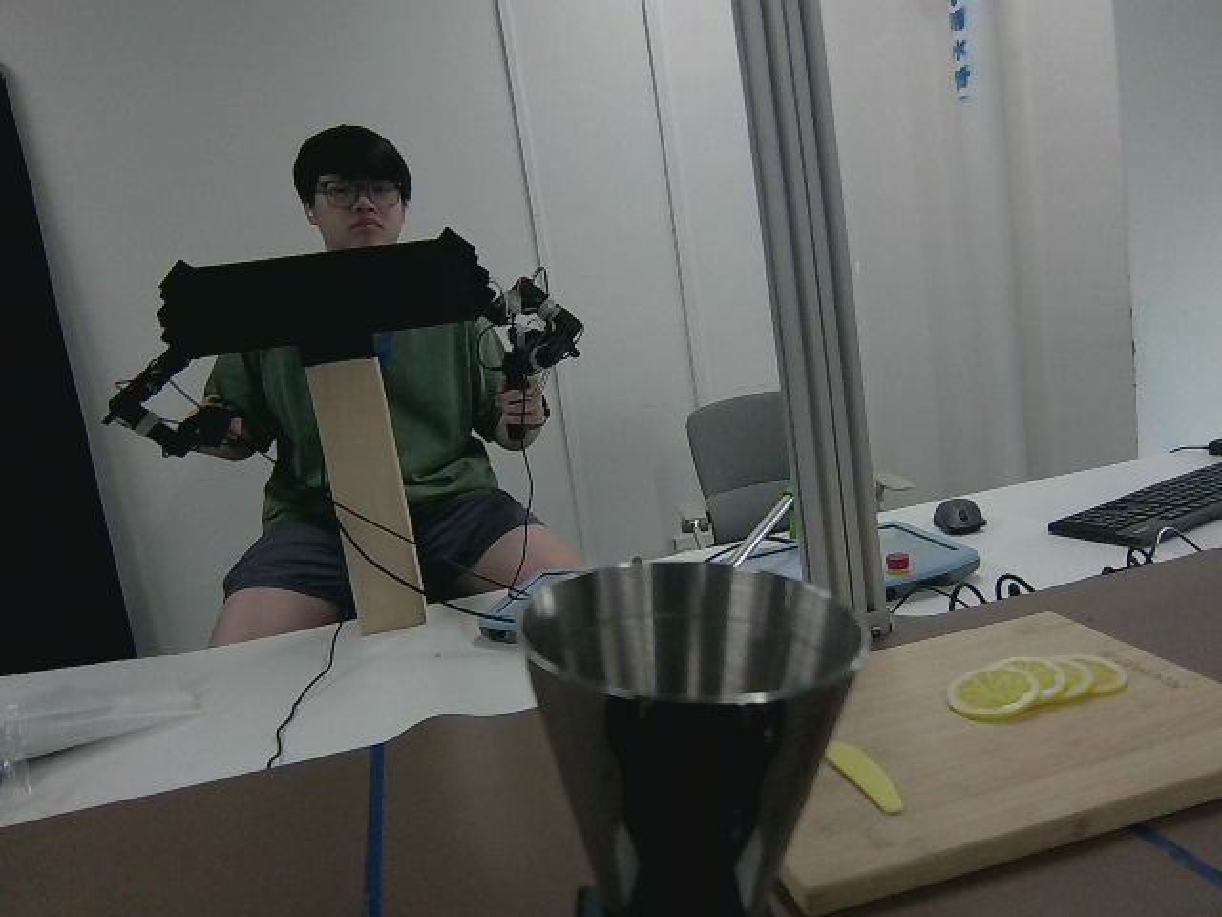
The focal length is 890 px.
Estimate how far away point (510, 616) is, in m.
1.171
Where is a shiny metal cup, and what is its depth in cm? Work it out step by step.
Location: (646, 749)
Opposite edges: (548, 740), (827, 740)
Apparent size = 827 - 548 = 279 px
Actual size: about 6.3 cm
Distance from the camera = focal length * actual size / apparent size = 890 * 6.3 / 279 = 20.1 cm
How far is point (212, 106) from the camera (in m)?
2.338
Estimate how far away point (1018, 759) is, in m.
0.515
